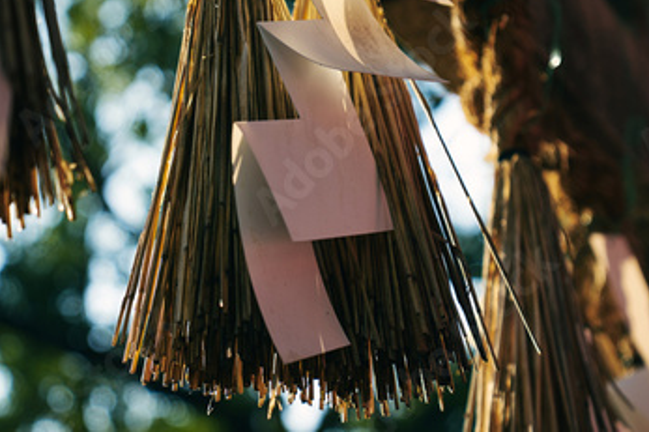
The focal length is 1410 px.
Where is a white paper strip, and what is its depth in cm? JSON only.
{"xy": [281, 270], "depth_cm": 103.6}
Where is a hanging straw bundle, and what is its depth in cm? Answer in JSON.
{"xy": [403, 259], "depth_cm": 109.6}
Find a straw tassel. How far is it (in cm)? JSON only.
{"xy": [201, 202], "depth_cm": 106.4}
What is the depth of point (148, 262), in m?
1.08
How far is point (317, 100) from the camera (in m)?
1.09
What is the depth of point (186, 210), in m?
1.07
